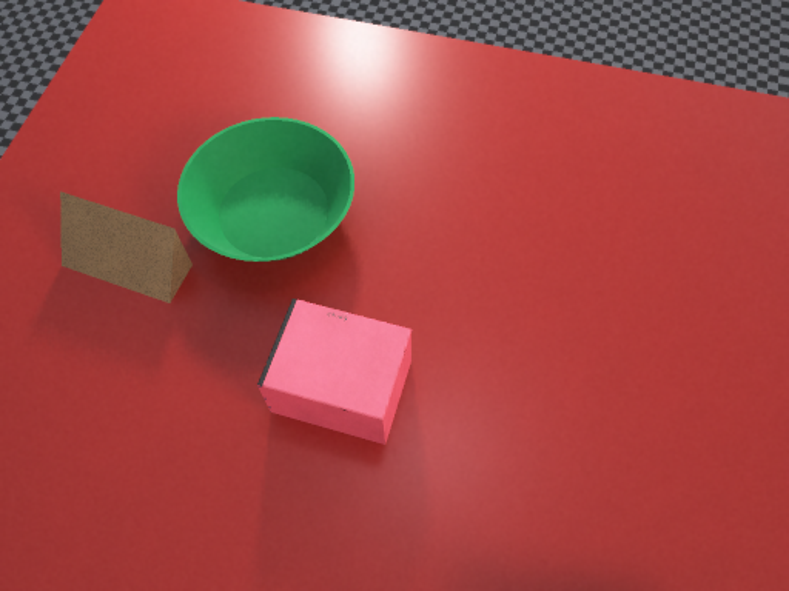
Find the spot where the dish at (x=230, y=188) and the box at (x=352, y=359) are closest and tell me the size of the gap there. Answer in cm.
3.6
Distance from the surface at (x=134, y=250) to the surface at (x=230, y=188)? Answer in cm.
8.4
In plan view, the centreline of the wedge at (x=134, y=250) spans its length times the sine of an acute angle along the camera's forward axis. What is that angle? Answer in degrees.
21
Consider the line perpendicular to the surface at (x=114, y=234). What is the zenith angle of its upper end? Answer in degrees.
54
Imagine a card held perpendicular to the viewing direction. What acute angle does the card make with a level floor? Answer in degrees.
28
